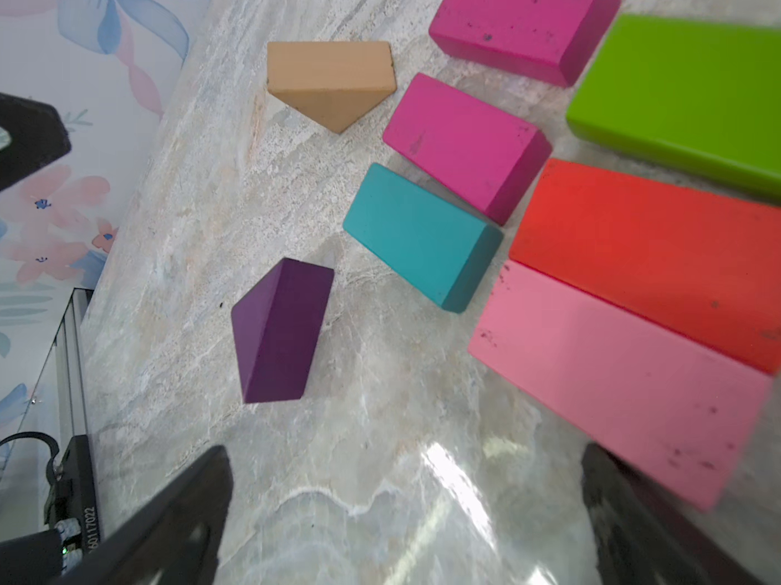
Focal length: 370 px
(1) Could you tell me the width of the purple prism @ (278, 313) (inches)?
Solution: 1.5 in
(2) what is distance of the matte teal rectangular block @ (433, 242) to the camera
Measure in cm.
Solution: 12.7 cm
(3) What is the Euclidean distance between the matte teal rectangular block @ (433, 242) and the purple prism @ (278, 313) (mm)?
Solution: 73 mm
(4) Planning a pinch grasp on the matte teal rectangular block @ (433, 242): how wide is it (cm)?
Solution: 2.9 cm
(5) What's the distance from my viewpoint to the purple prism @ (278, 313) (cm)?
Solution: 15.5 cm
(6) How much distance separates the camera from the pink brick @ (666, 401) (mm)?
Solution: 81 mm
